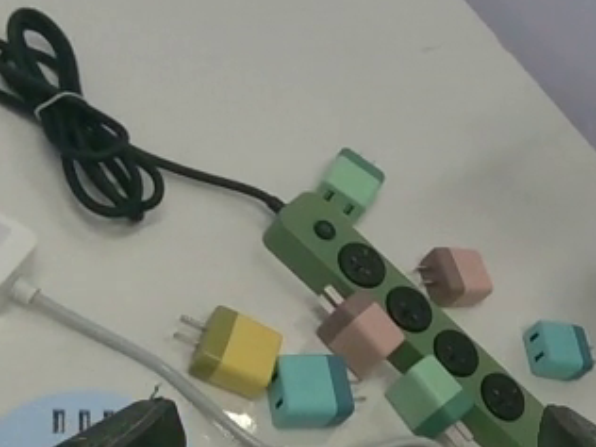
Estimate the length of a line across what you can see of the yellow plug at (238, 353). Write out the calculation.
Physical span ≈ 4.8 cm
Opposite edges: (197, 336), (273, 368)
Span in pixels = sqrt((273 - 197)^2 + (368 - 336)^2) = 82 px
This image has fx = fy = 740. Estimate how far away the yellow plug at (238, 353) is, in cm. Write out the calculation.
Depth = focal length * physical span / span in pixels = 740 * 4.8 / 82 = 43.3 cm
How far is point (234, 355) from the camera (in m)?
0.429
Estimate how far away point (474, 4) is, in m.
0.863
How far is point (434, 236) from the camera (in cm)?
60.7
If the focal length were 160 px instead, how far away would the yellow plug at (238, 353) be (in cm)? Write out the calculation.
Depth = focal length * physical span / span in pixels = 160 * 4.8 / 82 = 9.4 cm
